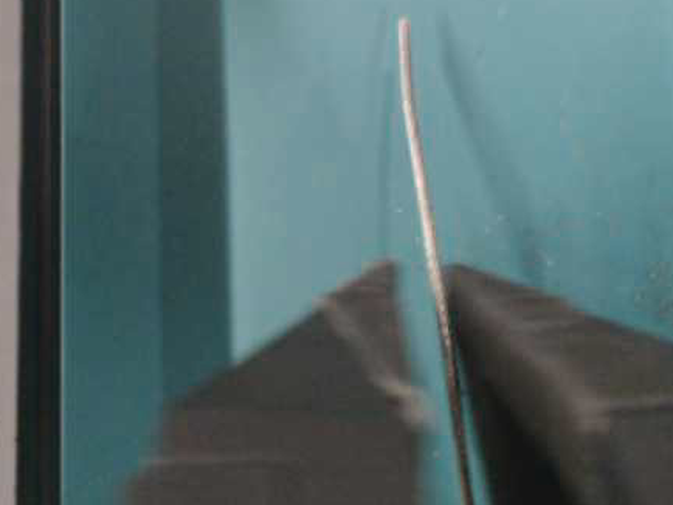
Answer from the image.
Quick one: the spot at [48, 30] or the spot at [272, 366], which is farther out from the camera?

The spot at [48, 30]

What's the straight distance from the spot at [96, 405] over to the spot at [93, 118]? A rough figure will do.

6 centimeters

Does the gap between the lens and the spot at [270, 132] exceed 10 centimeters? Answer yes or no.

Yes

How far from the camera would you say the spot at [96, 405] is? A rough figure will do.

20 centimeters

